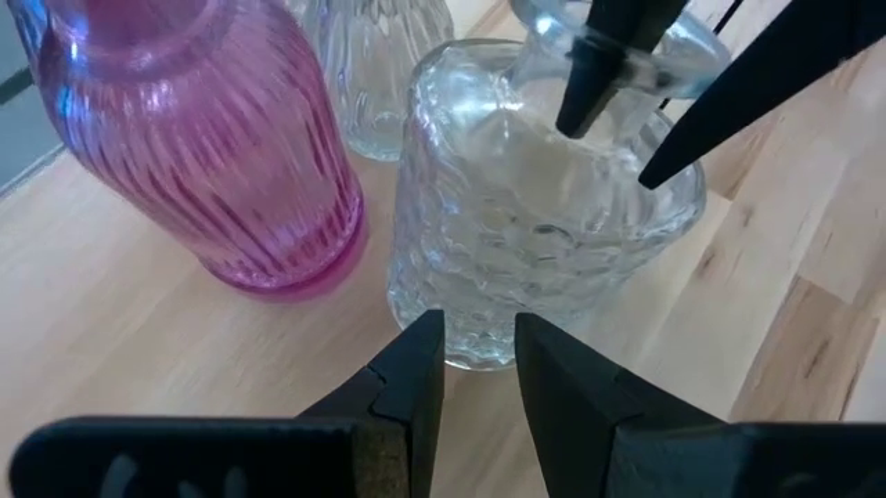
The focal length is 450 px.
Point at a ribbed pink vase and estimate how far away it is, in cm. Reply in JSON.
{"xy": [208, 139], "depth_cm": 9.9}
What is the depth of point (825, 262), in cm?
23.6
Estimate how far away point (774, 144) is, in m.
0.264
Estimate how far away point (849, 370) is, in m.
0.215
